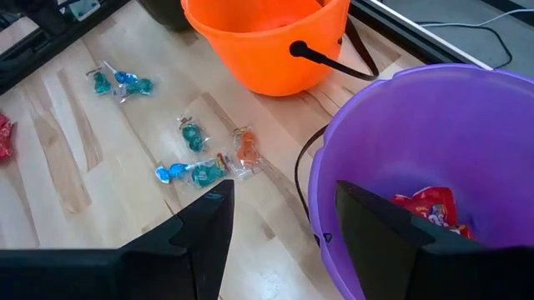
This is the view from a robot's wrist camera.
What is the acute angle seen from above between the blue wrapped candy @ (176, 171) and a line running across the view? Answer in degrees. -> 4°.
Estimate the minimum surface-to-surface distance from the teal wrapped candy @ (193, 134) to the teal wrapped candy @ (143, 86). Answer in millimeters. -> 97 millimetres.
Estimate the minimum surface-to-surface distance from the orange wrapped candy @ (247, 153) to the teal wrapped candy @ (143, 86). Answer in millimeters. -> 167 millimetres.
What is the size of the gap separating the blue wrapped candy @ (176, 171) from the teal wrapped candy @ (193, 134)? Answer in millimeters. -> 20 millimetres.
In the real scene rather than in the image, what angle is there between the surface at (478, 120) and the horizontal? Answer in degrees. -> 81°.
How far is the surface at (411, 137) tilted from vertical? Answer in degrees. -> 12°.
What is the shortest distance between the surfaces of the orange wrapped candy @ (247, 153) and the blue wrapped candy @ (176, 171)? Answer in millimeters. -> 57 millimetres.
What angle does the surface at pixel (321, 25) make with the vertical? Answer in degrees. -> 8°.
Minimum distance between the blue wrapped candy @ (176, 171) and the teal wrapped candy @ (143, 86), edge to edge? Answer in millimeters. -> 136 millimetres.
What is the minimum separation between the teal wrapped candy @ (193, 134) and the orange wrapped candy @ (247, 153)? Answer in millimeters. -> 45 millimetres.
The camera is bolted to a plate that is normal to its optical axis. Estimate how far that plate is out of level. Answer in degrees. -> 25°.
